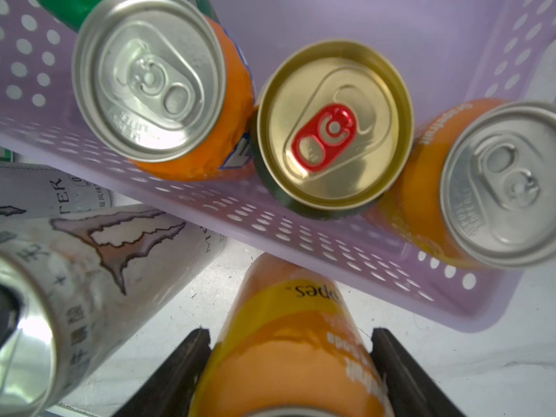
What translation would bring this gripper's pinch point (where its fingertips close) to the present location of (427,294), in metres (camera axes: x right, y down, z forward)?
(0.081, -0.004, 0.035)

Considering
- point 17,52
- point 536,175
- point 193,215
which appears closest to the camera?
point 536,175

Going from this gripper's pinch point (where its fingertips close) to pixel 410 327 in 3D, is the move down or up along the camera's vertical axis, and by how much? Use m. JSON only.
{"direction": "down", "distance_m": 0.049}

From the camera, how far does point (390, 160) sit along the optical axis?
0.083 metres

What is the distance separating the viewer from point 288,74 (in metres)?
0.083

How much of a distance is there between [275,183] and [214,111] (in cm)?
3.2

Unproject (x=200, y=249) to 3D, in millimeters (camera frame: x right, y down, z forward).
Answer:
(-49, 24, 152)

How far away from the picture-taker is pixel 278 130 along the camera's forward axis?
8.6 cm

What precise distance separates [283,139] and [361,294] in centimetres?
16.8

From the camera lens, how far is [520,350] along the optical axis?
0.195 meters

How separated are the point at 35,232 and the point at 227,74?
7.7cm

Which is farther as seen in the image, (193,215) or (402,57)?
(402,57)

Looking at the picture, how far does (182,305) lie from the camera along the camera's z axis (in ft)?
0.720

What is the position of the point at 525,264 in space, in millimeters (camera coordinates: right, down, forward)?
(89, 19, 79)

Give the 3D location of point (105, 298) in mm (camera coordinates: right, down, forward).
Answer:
(-56, 27, 79)

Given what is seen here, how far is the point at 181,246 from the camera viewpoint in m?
0.130

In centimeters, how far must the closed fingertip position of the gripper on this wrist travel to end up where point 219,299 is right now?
13.6

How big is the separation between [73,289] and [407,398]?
97 millimetres

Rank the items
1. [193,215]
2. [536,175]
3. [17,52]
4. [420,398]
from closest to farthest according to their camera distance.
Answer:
[420,398] < [536,175] < [193,215] < [17,52]

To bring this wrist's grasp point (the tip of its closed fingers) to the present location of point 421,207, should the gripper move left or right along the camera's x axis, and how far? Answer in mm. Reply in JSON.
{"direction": "right", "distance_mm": 51}

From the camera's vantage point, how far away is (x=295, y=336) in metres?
0.068

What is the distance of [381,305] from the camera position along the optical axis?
0.203 m

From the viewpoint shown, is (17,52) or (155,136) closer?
(155,136)

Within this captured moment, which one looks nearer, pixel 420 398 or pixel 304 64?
pixel 420 398

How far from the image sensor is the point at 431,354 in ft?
0.665

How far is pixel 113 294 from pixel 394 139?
0.110 m

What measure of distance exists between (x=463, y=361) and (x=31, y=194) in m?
0.349
